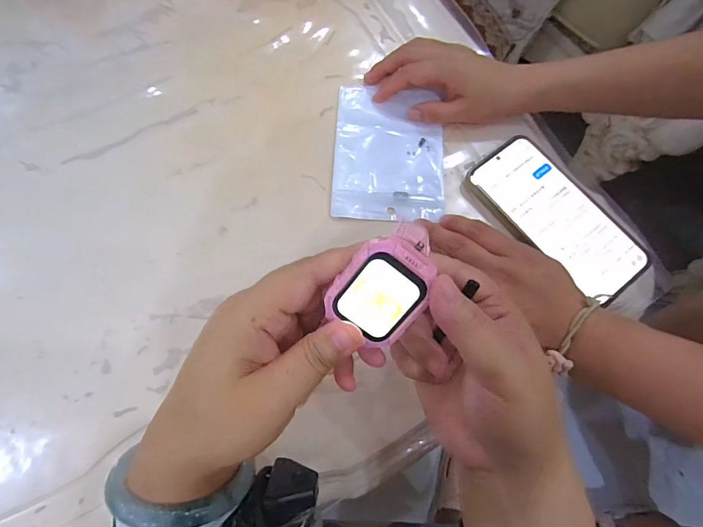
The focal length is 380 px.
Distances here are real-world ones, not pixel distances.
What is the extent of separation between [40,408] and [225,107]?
31.2 cm

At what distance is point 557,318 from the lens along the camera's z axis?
0.28m

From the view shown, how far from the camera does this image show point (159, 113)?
384mm

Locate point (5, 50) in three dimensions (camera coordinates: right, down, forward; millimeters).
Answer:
(-382, -235, 416)

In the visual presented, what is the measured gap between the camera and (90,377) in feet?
0.99

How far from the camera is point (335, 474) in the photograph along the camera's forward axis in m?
0.28

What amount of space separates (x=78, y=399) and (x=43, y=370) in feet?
0.13

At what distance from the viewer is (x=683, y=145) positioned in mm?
576

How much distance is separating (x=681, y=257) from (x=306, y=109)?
0.79 metres

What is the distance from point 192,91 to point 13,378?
304mm

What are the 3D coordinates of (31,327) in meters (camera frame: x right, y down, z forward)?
(-0.267, 0.053, 0.314)

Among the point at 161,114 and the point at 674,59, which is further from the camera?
the point at 161,114

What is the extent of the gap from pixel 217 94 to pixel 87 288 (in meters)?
0.23

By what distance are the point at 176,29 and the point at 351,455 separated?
47.5cm

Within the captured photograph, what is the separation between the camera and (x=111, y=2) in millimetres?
438

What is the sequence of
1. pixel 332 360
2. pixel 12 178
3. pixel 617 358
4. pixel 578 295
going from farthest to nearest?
pixel 12 178
pixel 578 295
pixel 617 358
pixel 332 360

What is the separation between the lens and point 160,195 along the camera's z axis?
0.35 metres

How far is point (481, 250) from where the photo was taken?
29.3 cm

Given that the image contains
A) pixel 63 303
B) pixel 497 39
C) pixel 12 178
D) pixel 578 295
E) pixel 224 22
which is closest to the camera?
pixel 578 295

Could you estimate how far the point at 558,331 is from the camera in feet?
0.91

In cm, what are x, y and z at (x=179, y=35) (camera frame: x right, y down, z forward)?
(-19.2, -25.4, 42.1)

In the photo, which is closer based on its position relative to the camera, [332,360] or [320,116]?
[332,360]

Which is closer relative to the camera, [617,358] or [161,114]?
[617,358]
